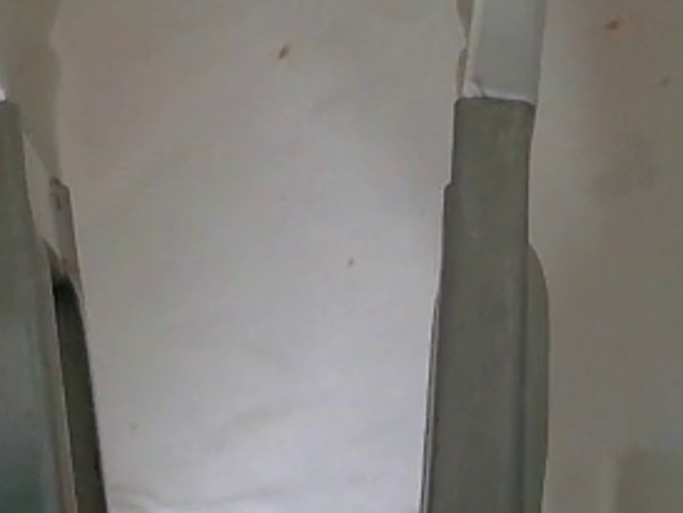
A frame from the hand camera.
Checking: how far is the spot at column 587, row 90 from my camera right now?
21 cm.

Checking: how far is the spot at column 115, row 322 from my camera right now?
25 cm.

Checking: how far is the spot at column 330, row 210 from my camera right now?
23 cm.

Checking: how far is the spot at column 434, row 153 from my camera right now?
22 cm.

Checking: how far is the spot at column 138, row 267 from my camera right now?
25 cm.

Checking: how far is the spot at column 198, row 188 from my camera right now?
24 cm.

